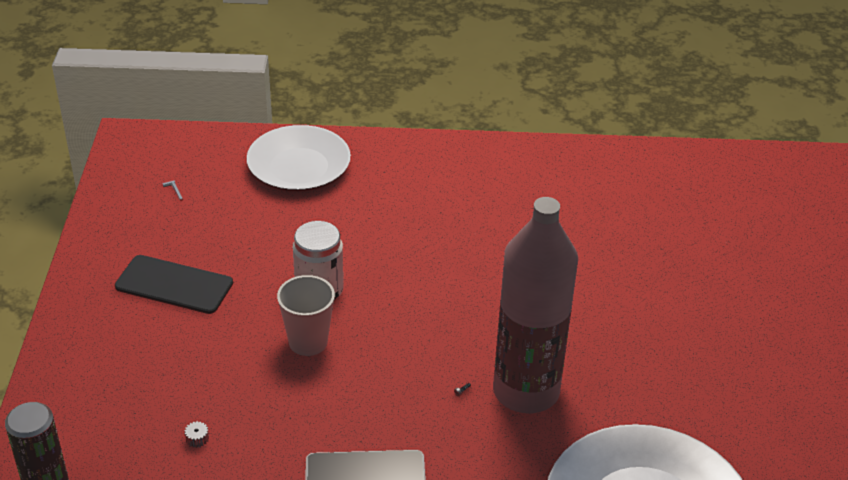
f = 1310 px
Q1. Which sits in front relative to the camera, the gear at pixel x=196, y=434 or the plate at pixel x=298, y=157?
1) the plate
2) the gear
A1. 2

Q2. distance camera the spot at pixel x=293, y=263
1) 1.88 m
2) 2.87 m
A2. 1

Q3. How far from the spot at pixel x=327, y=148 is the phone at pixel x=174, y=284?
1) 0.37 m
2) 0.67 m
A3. 1

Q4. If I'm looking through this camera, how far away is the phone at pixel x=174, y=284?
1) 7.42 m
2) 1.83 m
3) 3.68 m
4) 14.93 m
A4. 2

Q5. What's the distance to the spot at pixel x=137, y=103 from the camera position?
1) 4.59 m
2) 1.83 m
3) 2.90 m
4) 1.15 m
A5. 3

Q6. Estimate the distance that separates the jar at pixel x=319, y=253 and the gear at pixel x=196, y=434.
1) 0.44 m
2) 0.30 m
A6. 2

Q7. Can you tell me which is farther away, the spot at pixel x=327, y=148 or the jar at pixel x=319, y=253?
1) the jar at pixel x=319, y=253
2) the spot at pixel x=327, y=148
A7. 2

